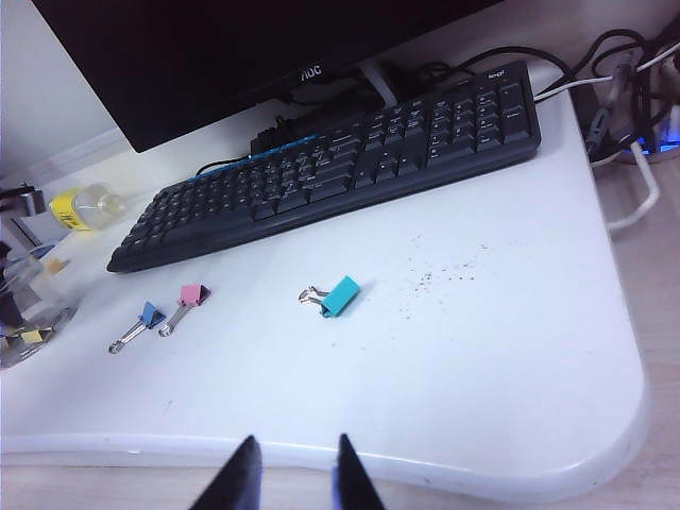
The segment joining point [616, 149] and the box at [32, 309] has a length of 54 centimetres.
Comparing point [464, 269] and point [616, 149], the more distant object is point [616, 149].
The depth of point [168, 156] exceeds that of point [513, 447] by 54 centimetres.
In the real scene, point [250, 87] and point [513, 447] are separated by 44 centimetres, point to point.
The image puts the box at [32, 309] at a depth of 48 centimetres.
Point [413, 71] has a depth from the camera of 55 centimetres.
